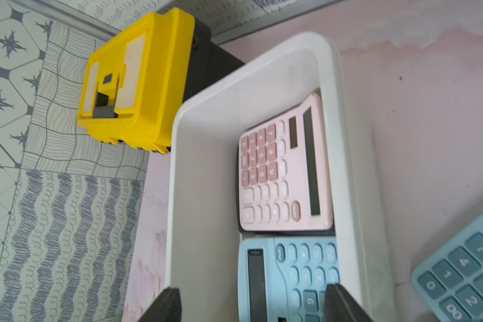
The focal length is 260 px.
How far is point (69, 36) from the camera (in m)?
0.595
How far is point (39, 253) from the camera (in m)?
0.578
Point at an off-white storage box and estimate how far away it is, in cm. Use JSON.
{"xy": [269, 86], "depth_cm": 24.7}
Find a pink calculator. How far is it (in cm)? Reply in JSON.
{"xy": [285, 196], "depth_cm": 26.3}
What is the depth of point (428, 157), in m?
0.250
